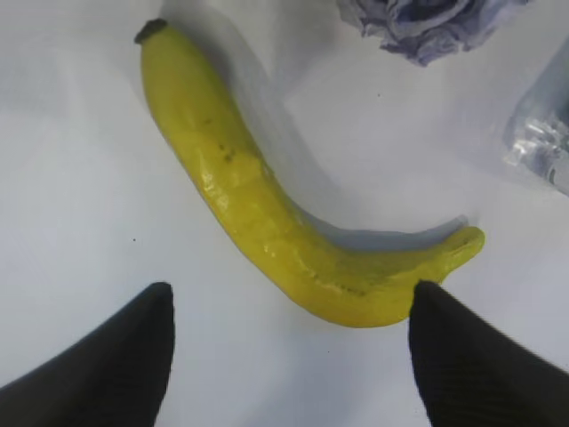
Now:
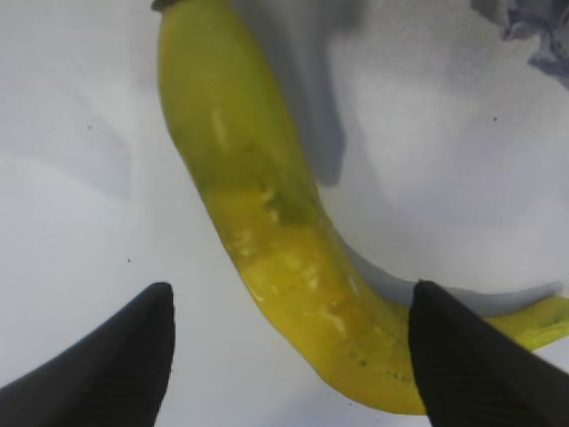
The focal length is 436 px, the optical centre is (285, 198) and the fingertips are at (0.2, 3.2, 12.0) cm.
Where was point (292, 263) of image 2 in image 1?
[251, 202]
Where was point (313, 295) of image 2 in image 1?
[269, 226]
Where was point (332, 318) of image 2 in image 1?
[286, 243]
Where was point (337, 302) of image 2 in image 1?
[288, 230]
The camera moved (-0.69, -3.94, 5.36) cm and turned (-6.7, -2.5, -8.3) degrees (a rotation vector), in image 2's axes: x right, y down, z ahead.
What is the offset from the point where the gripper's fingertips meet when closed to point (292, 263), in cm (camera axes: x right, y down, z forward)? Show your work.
In image 1: (251, 202)
Lens distortion: small
Corrected for the turn = (251, 202) rotated by (6.7, 2.5, 8.3) degrees = (273, 147)
Disparity in y = 147 − 263 = -116 px
Pixels from centre = 147 − 198 = -51 px
Depth = (focal length × move down − pixels from centre × move ahead) ÷ disparity = (436 × (-3.94) − (-51) × 5.36) ÷ (-116) = (-1717.84 − (-273.36)) ÷ (-116) = -1444.48 ÷ (-116) = 12.5 cm
Right of the camera = (x − centre x) × depth ÷ focal length = (292 − 285) × 12.5 ÷ 436 = 0.2 cm
Down from the camera = (y − centre y) × depth ÷ focal length = (263 − 198) × 12.5 ÷ 436 = 1.9 cm
From the fingertips = (right, down, depth) − fingertips = (0.2, 1.9, 12.5) − (0.2, 3.2, 12.0) = (0.0, -1.3, 0.5) cm
Would closing now pinch that exact spot? maybe
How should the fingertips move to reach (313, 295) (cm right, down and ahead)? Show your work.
In image 1: (269, 226)
Lens distortion: small
Corrected for the turn = (269, 226) rotated by (6.7, 2.5, 8.3) degrees = (288, 174)
Disparity in y = 174 − 295 = -121 px
Pixels from centre = 174 − 198 = -24 px
Depth = (focal length × move down − pixels from centre × move ahead) ÷ disparity = (436 × (-3.94) − (-24) × 5.36) ÷ (-121) = (-1717.84 − (-128.64)) ÷ (-121) = -1589.2 ÷ (-121) = 13.1 cm
Right of the camera = (x − centre x) × depth ÷ focal length = (313 − 285) × 13.1 ÷ 436 = 0.8 cm
Down from the camera = (y − centre y) × depth ÷ focal length = (295 − 198) × 13.1 ÷ 436 = 2.9 cm
From the fingertips = (right, down, depth) − fingertips = (0.8, 2.9, 13.1) − (0.2, 3.2, 12.0) = (0.6, -0.3, 1.1) cm
Would closing now pinch that exact spot? maybe
